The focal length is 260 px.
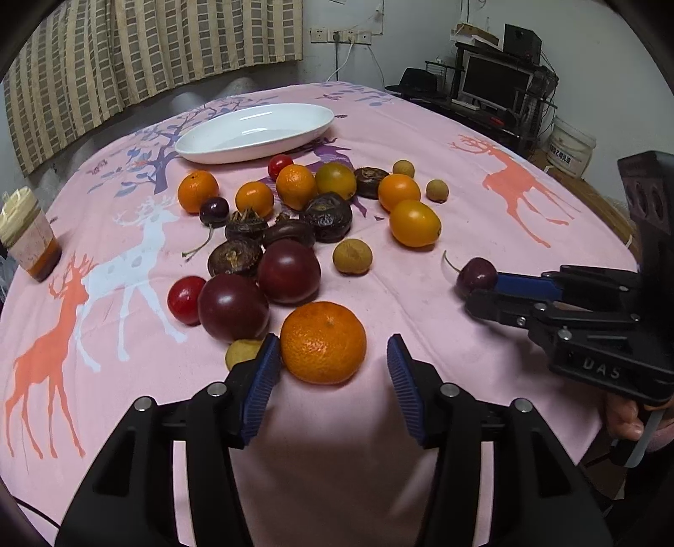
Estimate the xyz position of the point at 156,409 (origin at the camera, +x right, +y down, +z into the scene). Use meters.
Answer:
(-0.057, 0.042, 0.061)

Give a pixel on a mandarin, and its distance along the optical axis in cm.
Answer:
(323, 342), 11.3 cm

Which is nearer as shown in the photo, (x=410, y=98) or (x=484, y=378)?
(x=484, y=378)

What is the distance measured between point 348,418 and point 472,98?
1741 millimetres

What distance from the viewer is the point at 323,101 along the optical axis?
0.526m

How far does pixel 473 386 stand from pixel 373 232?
0.140m

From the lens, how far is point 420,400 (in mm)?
73

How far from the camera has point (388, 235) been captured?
8.18 inches

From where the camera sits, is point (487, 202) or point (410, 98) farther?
point (410, 98)

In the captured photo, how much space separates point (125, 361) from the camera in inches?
5.16

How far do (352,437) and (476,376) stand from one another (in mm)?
77

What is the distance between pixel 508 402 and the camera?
4.27 inches

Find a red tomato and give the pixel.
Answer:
(186, 299)

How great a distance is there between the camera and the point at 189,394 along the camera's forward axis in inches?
4.82

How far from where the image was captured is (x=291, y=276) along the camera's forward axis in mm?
147

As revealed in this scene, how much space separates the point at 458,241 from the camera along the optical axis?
0.665 ft

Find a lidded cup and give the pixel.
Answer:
(29,235)

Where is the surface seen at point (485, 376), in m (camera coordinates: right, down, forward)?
(0.088, 0.058, 0.123)

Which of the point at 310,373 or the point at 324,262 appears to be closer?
the point at 310,373

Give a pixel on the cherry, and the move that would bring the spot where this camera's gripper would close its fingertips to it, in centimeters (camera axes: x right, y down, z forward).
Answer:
[477, 276], offset (8.9, -3.5, 1.2)

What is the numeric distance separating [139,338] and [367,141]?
1.204 feet
